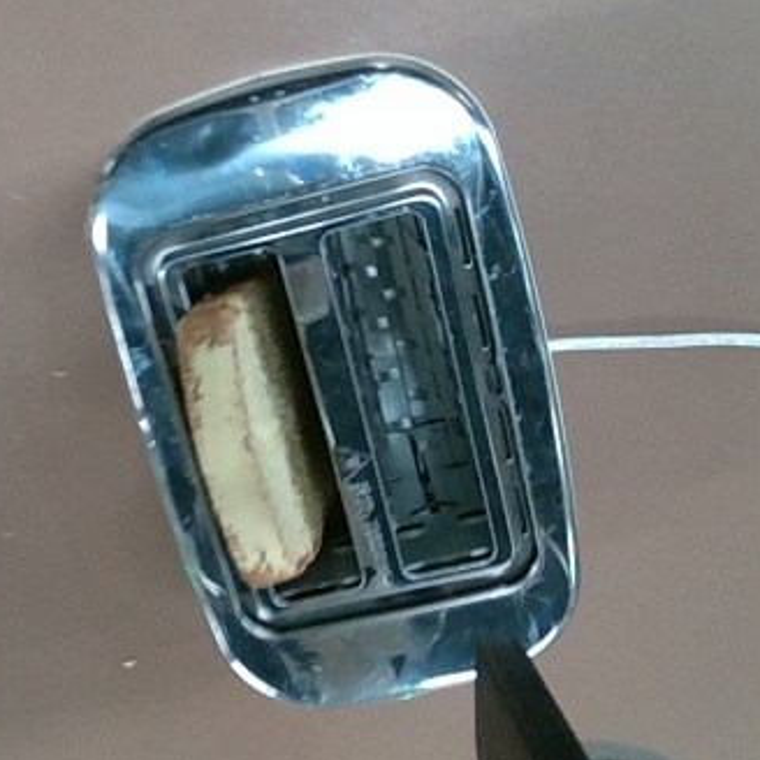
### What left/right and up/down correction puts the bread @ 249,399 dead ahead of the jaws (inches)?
right 0.2 in and up 0.8 in

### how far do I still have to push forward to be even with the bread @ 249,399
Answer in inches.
5.7 in

